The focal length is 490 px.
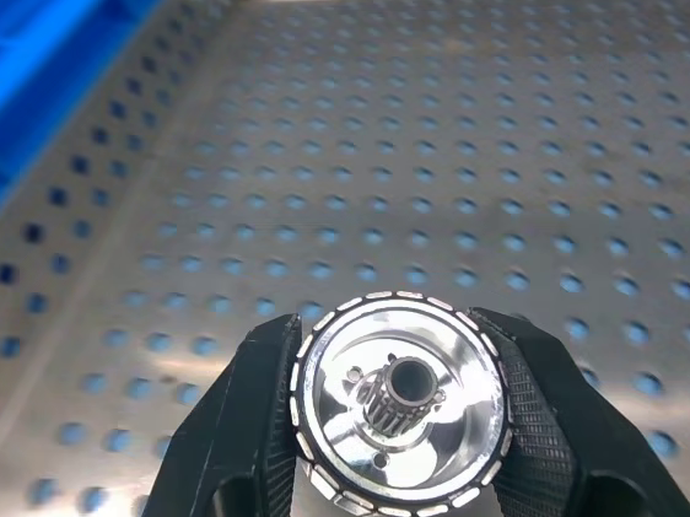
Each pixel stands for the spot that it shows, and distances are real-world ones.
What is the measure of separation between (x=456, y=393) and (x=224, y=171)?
0.535 ft

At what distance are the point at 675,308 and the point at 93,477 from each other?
18.5 centimetres

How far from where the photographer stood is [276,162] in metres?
0.215

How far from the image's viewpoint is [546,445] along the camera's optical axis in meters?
0.067

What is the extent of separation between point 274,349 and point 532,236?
12.4cm

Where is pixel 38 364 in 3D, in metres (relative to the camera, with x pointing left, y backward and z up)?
(0.108, -0.165, -0.037)

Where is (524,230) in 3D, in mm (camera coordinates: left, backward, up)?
(-65, -179, 10)

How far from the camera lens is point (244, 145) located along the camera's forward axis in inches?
8.81

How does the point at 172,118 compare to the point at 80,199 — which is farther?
the point at 172,118

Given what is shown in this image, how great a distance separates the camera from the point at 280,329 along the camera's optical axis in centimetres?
9.2

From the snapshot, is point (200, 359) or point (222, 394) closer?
point (222, 394)

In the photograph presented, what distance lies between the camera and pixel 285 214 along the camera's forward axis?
196mm

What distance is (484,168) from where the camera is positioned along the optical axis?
0.199 m

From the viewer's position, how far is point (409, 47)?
0.839 ft

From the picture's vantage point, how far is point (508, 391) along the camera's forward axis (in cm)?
8.0

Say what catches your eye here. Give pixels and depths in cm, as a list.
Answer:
- metal roller [399,415]: 7.5 cm

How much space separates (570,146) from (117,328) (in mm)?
189

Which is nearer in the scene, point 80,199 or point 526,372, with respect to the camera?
point 526,372
